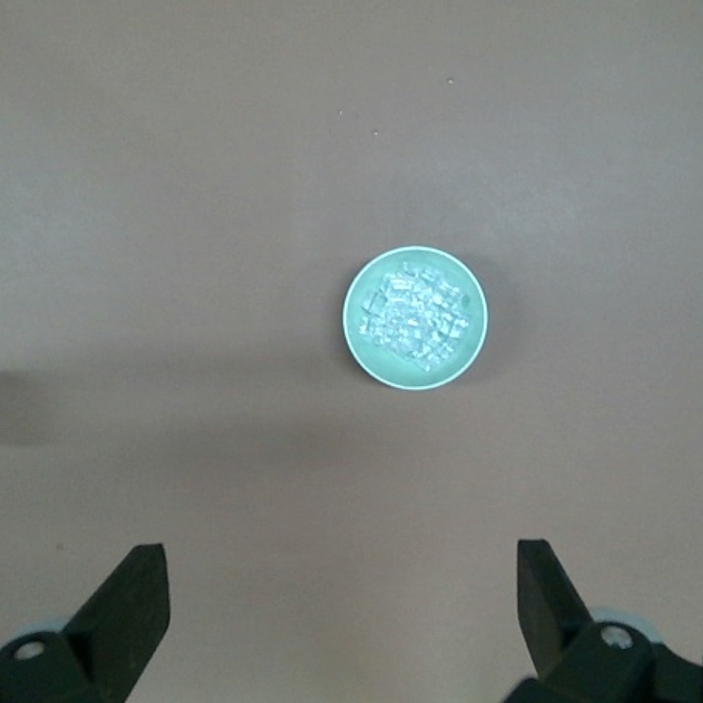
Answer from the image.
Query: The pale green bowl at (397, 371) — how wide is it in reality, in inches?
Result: roughly 5.4 in
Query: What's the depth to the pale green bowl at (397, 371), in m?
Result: roughly 0.592 m
